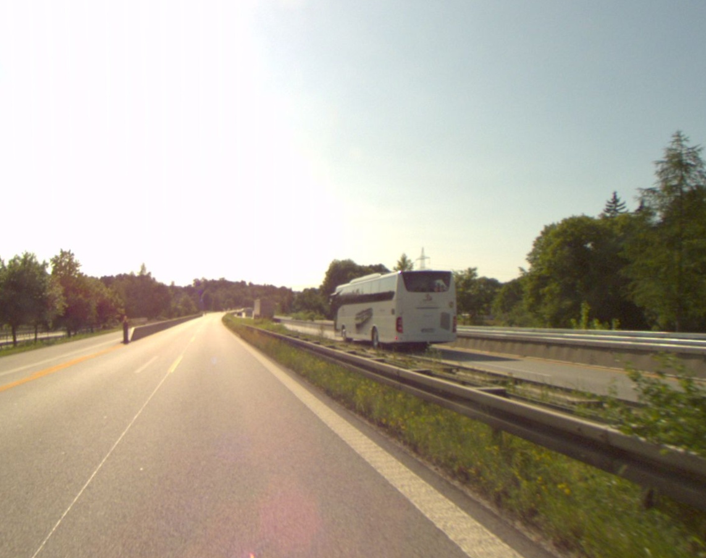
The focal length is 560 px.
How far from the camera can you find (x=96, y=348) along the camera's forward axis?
25082 millimetres

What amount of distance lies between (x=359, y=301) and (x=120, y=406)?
21.7 meters

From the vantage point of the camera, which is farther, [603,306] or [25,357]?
[603,306]

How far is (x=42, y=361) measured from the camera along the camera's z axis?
714 inches

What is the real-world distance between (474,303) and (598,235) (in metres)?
58.0

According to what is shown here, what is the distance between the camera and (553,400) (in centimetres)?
1315

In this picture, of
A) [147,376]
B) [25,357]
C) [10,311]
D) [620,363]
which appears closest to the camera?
[147,376]

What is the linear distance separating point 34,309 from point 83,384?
66.2ft

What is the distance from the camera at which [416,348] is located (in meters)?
22.9

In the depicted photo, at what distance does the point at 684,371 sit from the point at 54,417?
15.0m

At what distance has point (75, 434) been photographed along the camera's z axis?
278 inches

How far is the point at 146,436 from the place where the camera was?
7179 mm

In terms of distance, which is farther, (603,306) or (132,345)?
(603,306)

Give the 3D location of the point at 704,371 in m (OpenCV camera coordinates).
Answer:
(7.83, 2.29, 15.79)

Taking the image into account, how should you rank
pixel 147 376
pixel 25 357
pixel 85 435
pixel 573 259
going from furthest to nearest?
pixel 573 259 > pixel 25 357 > pixel 147 376 > pixel 85 435

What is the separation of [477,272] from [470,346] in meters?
2.81

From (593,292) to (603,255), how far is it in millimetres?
4662

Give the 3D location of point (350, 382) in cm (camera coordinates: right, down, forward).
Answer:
(-19, 199, 1095)

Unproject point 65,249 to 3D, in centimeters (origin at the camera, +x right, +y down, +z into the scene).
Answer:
(-2584, -276, 4596)

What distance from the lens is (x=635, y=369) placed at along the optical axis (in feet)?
58.5

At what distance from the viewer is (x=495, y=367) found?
1947 centimetres

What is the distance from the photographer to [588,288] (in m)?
76.4

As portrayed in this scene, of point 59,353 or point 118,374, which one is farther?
point 59,353
